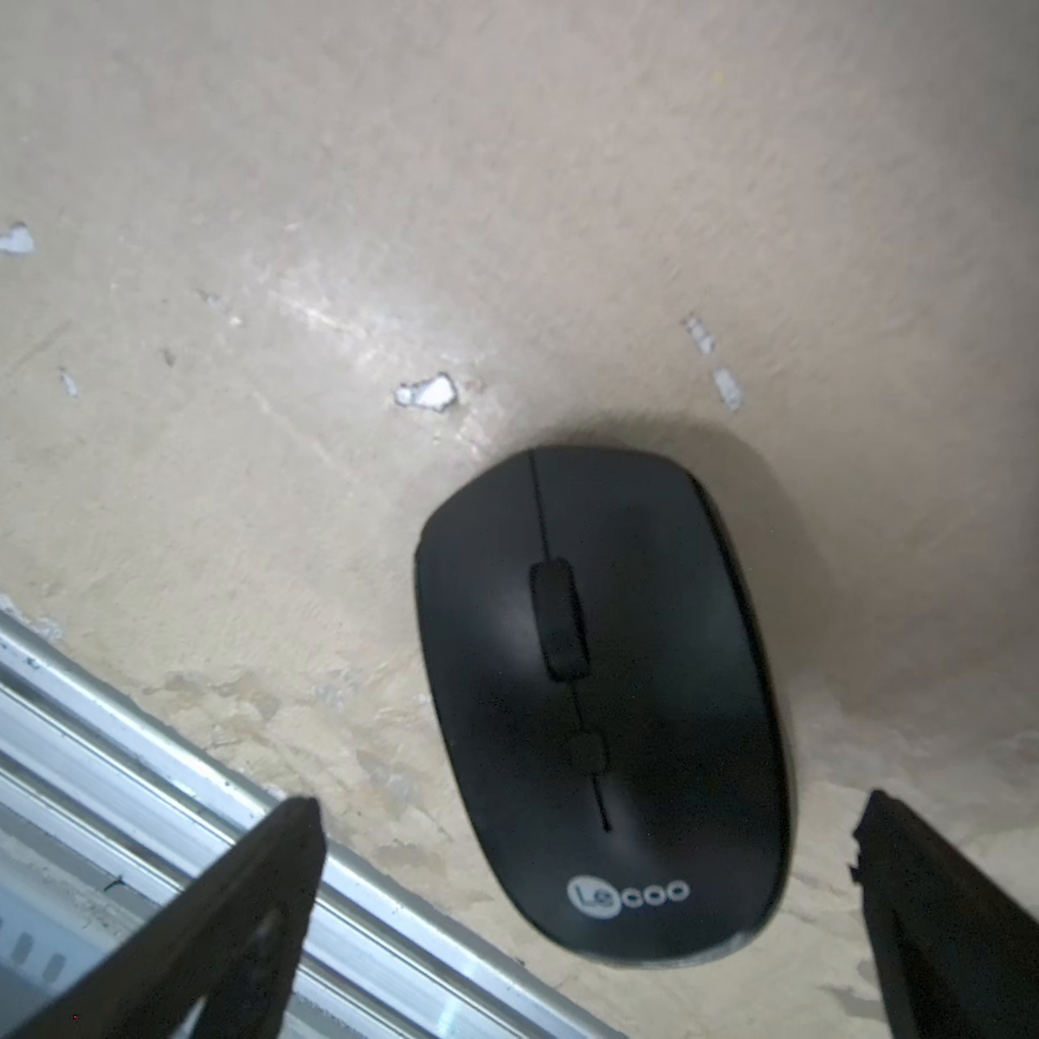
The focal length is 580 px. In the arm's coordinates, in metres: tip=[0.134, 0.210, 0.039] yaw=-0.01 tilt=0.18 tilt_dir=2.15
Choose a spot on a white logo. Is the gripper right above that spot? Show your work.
White logo: pixel (596, 896)
Spot straight below the gripper: (593, 845)
Offset right in the picture ~ 0.001 m
Offset up in the picture ~ -0.010 m
Picture right, in the arm's axes = (cos(yaw), sin(yaw)) = (cos(-0.01), sin(-0.01)) = (1.000, -0.010)
Picture up, in the arm's axes = (-sin(yaw), cos(yaw)) = (0.010, 1.000)
Move = offset right * picture right + offset up * picture up = 0.001 * (1.000, -0.010) + (-0.010) * (0.010, 1.000) = (0.001, -0.010) m
Target = tip + move = (0.134, 0.210) + (0.001, -0.010) = (0.135, 0.200) m
Distance to move = sqrt(0.001**2 + (-0.010)**2) = 0.010 m
Lined up (within 0.02 m)? 0.010 < 0.02, so yes
